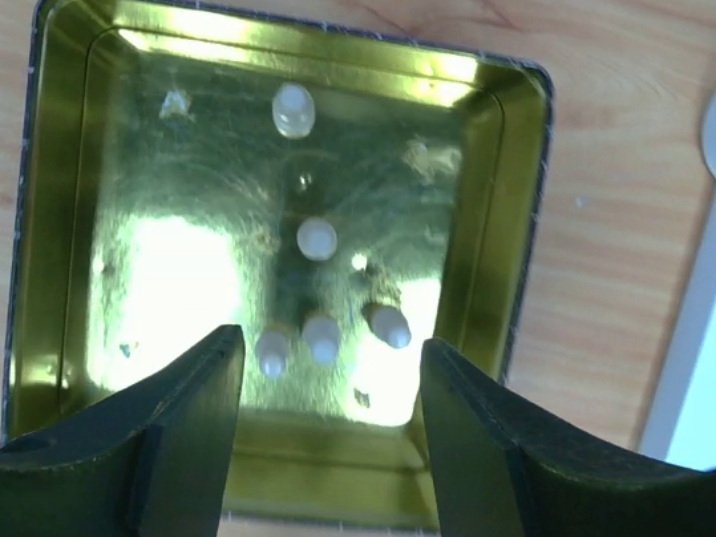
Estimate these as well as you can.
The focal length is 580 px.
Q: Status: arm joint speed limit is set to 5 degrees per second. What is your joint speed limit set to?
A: 5 degrees per second
Q: Is it the case that the gold tin at pixel <44, 213> lies farther from the camera than the point at <449, 35>?
A: No
Q: If I'm looking through this camera, how far away is the point at <112, 12> in metres?
A: Measured from the camera, the point at <112, 12> is 0.191 metres away.
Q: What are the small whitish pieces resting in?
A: a shiny gold tray
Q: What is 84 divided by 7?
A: 12
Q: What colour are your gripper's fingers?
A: black
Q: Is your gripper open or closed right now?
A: My gripper is open.
